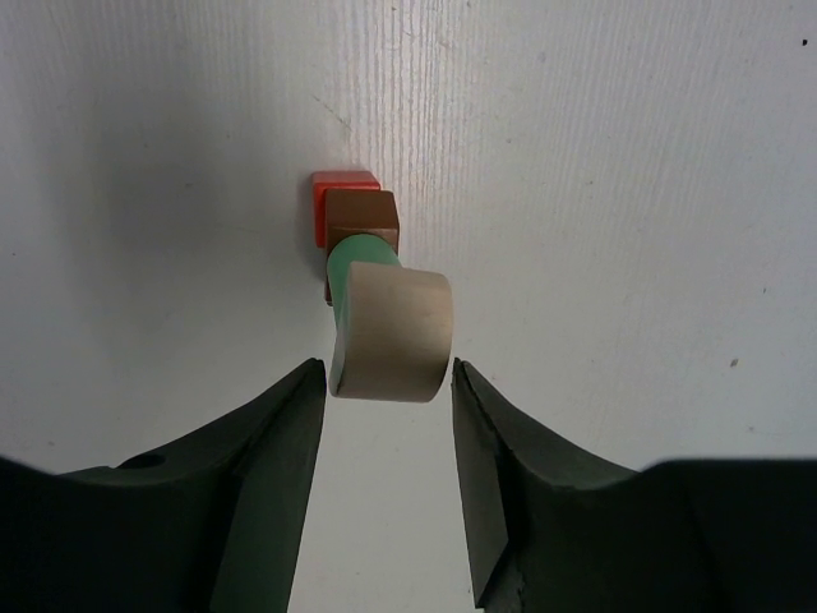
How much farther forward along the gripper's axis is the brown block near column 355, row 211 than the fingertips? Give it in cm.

8.2 centimeters

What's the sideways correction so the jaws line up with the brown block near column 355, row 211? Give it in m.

left: 0.016 meters

